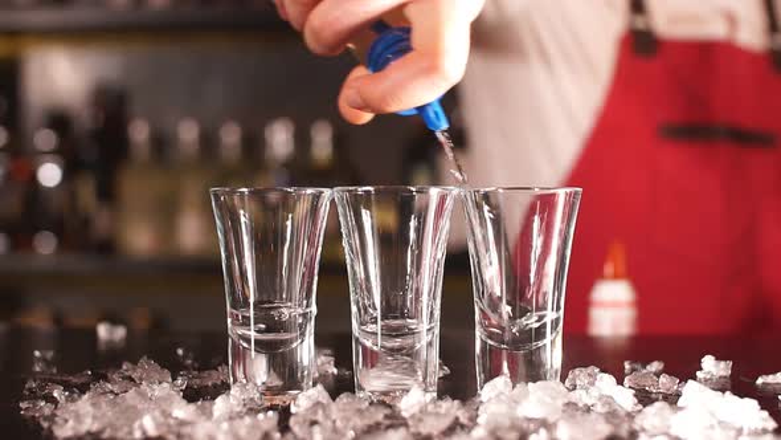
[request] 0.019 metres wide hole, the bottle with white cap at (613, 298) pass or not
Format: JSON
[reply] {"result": false}
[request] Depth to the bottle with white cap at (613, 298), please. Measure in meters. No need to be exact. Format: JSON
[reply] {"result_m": 1.4}
